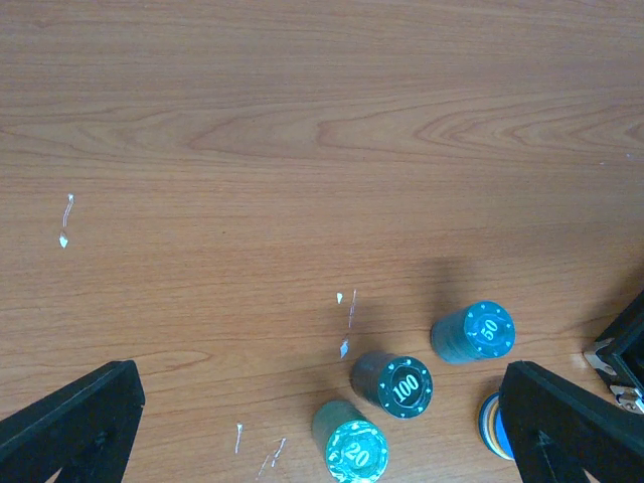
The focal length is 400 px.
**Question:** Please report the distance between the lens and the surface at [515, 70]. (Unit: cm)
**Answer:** 39.6 centimeters

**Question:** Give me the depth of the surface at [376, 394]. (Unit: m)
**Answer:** 0.244 meters

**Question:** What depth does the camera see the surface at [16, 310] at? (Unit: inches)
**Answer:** 10.4 inches

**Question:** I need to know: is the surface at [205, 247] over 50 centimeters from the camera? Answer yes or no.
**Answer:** no

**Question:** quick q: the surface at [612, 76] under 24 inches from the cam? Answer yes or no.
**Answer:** yes

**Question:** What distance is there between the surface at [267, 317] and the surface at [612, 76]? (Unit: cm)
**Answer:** 44.4 centimeters

